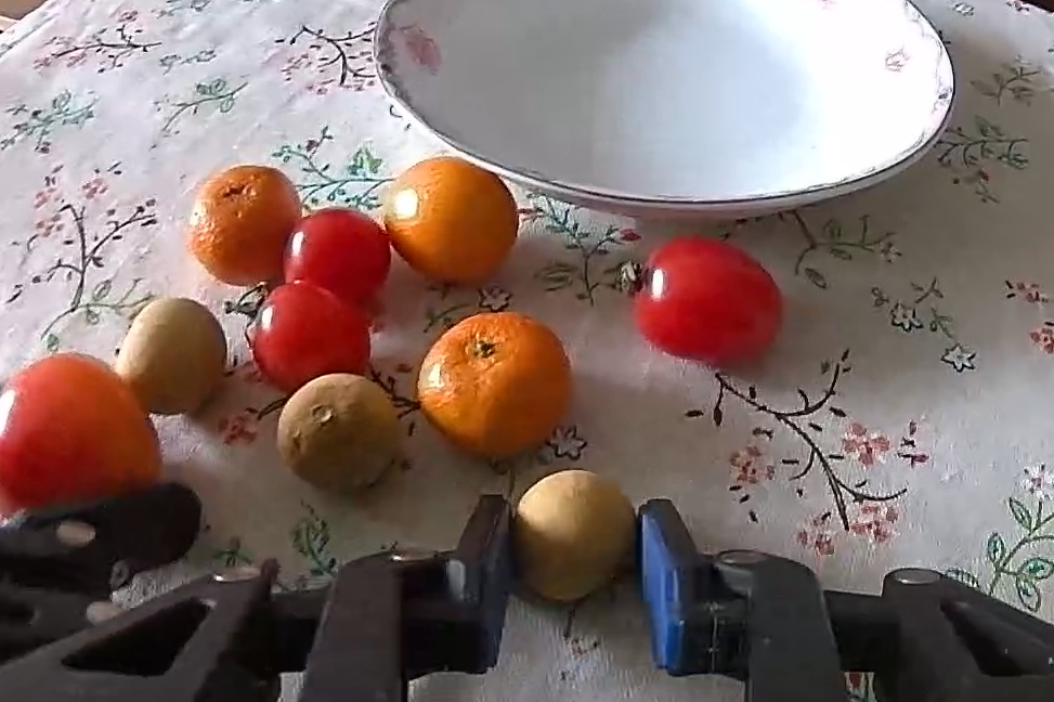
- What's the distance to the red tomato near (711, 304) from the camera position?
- 0.180 meters
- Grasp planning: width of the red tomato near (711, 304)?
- 0.033 meters
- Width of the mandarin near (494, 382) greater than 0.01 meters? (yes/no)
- yes
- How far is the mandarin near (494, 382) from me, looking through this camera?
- 0.165 meters
